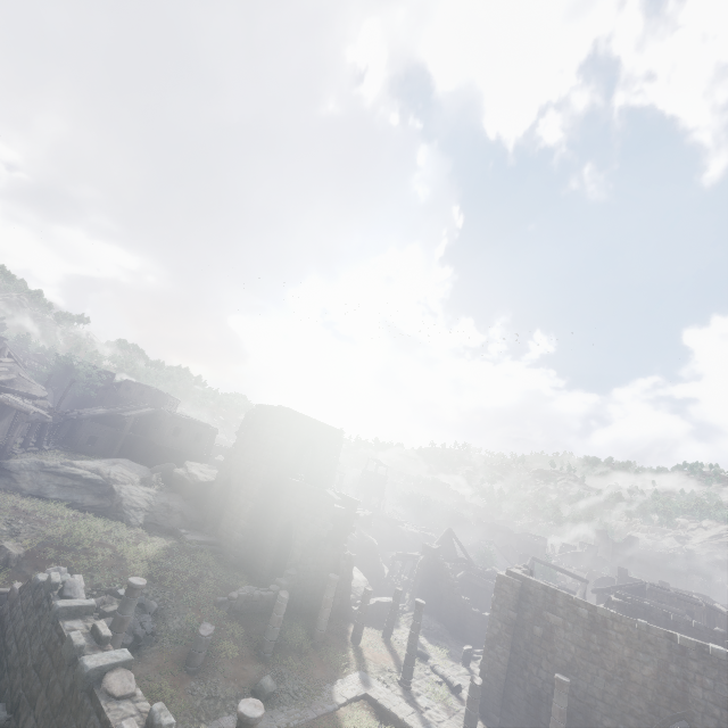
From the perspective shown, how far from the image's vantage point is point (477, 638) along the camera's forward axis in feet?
92.3

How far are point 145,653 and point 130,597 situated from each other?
3636 millimetres

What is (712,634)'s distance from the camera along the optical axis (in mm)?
21375

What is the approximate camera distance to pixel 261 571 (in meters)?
22.8

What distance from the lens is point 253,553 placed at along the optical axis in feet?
78.5

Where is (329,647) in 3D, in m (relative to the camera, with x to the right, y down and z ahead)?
(-1.76, 14.41, 18.48)

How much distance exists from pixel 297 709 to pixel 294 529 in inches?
353

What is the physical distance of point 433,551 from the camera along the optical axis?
32375 millimetres

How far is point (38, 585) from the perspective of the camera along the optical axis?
31.6ft

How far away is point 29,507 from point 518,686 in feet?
86.6

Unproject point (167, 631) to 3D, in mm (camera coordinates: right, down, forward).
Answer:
(-8162, 11143, 15141)

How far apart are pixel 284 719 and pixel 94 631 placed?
9.73 m

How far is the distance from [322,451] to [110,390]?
5519 centimetres

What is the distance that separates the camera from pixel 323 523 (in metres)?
21.1

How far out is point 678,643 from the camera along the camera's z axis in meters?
15.6

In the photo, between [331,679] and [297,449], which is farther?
[297,449]

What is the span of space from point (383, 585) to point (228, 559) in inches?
811

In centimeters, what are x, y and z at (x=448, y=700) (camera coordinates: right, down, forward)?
(425, 1685, 1825)

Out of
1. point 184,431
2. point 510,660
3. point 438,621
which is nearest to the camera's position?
point 510,660

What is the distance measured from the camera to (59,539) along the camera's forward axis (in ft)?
56.0

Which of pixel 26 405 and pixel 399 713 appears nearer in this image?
pixel 399 713

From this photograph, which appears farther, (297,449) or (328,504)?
(297,449)

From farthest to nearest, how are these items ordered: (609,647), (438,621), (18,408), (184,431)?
(184,431) > (438,621) > (18,408) > (609,647)
